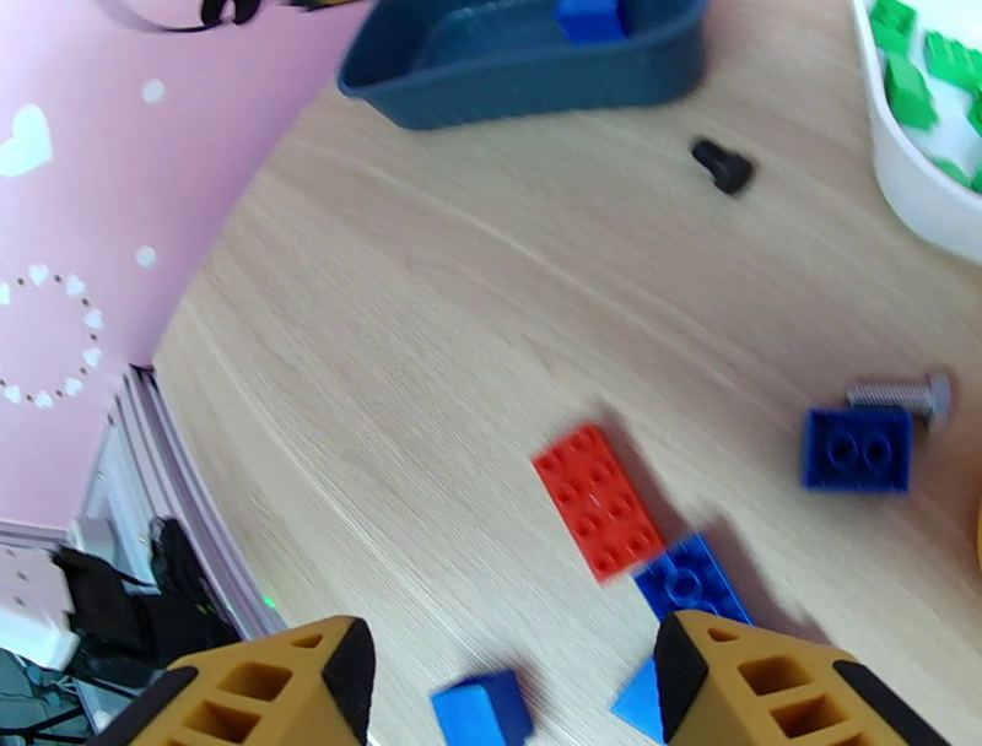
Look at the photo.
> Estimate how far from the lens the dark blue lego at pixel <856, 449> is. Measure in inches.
6.5 inches
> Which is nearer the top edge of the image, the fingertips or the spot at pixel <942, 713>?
the fingertips
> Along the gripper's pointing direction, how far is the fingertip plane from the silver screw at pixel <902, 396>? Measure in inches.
3.3 inches
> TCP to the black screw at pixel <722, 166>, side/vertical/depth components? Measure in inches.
right: 3.9 inches, up: 3.2 inches and forward: 7.0 inches
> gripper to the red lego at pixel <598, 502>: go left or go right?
right
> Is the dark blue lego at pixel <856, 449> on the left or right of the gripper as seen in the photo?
right
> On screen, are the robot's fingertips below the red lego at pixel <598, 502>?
yes
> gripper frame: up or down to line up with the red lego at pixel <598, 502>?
down
